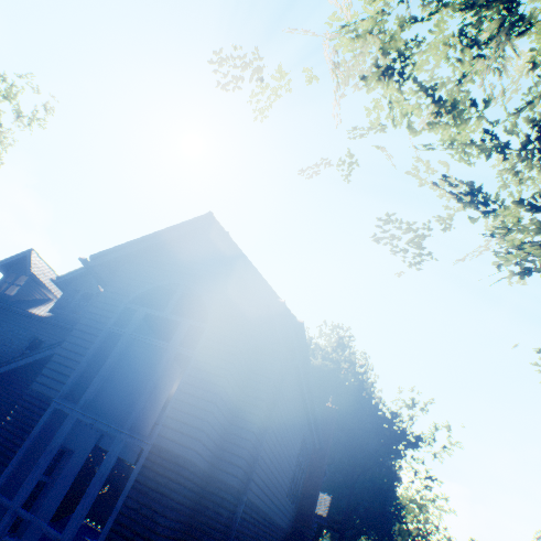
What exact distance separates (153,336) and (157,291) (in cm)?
339

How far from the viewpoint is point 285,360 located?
8.86 meters

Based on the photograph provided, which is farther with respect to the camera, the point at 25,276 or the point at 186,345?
the point at 25,276

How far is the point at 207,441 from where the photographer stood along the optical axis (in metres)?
6.58

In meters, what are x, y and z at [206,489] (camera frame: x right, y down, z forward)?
(-1.24, 4.14, 6.79)

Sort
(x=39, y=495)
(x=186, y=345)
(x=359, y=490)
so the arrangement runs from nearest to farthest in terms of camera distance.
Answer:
(x=39, y=495) → (x=186, y=345) → (x=359, y=490)

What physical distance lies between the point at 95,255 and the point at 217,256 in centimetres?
320

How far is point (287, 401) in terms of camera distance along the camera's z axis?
9.72 metres

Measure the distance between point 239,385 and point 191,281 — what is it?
8.91ft

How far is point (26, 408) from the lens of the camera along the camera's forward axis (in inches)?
279

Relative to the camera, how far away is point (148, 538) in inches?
215

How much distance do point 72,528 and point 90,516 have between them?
18.8 m

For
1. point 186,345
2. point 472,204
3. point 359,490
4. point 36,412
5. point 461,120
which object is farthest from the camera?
point 359,490

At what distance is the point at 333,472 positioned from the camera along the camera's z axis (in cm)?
5813

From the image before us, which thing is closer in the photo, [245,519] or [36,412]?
[36,412]

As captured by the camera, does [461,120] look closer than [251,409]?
Yes

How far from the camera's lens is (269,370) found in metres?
8.12

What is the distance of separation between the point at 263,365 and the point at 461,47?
22.5 feet

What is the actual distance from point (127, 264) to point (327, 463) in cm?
5499

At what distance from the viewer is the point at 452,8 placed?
4.98 m

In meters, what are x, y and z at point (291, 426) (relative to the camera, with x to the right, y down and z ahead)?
(0.57, 4.66, 10.84)

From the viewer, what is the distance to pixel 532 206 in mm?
3440

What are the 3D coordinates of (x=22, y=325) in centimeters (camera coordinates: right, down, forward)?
(-1225, 271, 1662)
